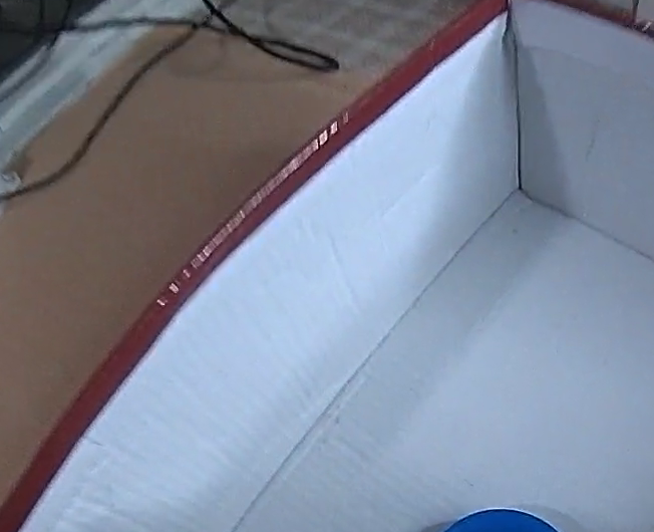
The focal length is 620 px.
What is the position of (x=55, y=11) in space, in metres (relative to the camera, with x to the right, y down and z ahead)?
(-0.236, -0.221, 0.455)

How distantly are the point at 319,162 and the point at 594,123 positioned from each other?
0.10 meters

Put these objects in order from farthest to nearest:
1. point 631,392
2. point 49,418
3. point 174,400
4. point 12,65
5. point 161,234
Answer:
point 12,65 → point 161,234 → point 49,418 → point 631,392 → point 174,400

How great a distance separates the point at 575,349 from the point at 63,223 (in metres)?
0.29

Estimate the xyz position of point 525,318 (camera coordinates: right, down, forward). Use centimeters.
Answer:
(7.3, 1.9, 22.1)

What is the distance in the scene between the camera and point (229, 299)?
15.4cm

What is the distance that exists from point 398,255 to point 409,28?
0.696ft

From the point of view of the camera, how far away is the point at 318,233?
17.3 cm

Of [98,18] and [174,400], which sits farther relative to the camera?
[98,18]

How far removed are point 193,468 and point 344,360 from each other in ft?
0.23

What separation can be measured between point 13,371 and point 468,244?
231 millimetres

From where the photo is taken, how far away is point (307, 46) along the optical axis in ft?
1.25

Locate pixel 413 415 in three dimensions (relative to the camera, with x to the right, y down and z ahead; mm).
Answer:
(30, 52, 210)

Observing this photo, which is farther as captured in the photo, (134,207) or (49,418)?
(134,207)

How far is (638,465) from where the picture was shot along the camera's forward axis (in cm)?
17.6

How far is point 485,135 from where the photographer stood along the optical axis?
8.57 inches

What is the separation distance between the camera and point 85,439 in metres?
0.13

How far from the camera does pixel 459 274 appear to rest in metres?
0.24

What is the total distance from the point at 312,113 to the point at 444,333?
0.16 metres

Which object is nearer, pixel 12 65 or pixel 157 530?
pixel 157 530

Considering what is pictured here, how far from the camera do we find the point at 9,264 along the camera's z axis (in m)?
0.34

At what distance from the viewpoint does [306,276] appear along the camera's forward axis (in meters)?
0.18

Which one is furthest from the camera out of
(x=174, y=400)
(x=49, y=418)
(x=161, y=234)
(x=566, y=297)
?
(x=161, y=234)
